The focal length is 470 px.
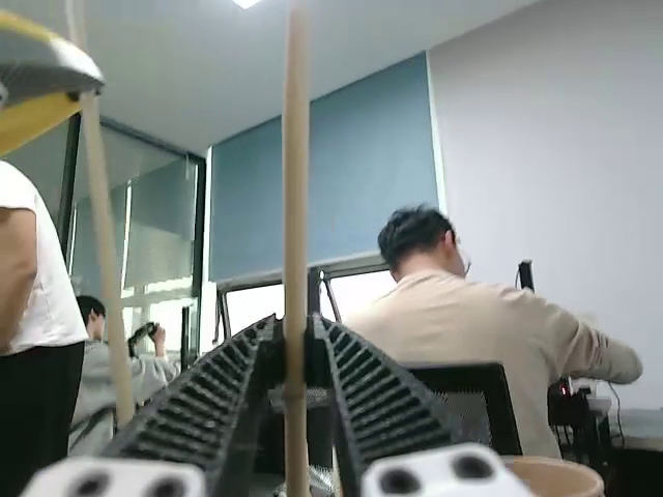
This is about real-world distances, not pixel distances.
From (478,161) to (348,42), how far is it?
86.6 cm

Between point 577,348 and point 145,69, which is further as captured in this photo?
point 145,69

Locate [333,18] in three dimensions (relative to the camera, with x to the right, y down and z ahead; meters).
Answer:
(0.033, -1.022, 2.146)

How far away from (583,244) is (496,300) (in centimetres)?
106.4

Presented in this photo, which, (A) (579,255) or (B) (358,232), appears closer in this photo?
(A) (579,255)

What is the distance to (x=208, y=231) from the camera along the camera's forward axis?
3016mm

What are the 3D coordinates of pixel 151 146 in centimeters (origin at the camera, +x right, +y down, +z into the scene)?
(-111.6, -61.9, 302.9)

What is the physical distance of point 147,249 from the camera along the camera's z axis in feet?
9.418

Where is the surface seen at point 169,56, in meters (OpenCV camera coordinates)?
(-0.801, -0.956, 2.422)

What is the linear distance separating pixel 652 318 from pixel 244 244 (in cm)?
200.7

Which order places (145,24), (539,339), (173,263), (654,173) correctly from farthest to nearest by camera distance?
(173,263), (145,24), (654,173), (539,339)

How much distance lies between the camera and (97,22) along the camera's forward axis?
7.250ft

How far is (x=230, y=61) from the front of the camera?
2.457 meters

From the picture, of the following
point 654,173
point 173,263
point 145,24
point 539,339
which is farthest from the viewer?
point 173,263

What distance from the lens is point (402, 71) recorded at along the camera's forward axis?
7.836 ft

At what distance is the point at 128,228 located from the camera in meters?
2.825

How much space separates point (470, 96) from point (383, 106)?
1.525 feet

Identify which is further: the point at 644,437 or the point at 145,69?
the point at 145,69

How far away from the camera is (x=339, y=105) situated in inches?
102.34

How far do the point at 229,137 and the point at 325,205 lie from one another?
1010 mm

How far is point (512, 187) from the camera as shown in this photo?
75.03 inches

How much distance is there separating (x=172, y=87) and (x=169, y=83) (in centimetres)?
3.9

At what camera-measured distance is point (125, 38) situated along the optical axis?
90.81 inches
